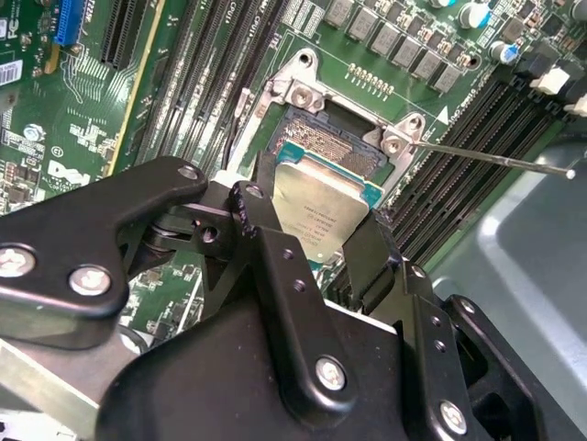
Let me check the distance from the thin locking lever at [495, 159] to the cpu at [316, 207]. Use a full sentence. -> From the thin locking lever at [495, 159] to the cpu at [316, 207] it is 6.5 centimetres.
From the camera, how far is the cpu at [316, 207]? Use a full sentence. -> The distance between the lens and the cpu at [316, 207] is 14.7 centimetres.
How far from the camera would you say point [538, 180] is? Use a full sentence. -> The depth of point [538, 180] is 17.3 centimetres.
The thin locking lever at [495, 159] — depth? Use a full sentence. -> Looking through the camera, the thin locking lever at [495, 159] is about 11.8 centimetres away.
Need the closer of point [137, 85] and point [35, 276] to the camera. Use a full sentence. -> Looking at point [137, 85] and point [35, 276], the camera sits closer to point [35, 276].
